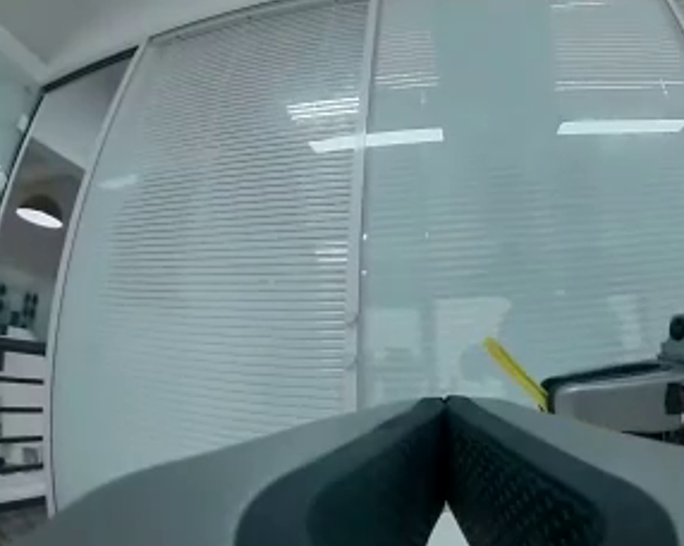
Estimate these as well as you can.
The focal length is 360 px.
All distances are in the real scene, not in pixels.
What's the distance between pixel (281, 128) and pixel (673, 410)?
Roughly 116 centimeters.

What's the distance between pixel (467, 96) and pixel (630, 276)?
Roughly 66 centimeters.

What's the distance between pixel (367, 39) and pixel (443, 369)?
Roughly 105 centimeters.

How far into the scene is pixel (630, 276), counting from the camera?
That's 66 centimeters.

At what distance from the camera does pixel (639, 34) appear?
Roughly 75 centimeters.

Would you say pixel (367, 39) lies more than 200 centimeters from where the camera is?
No.

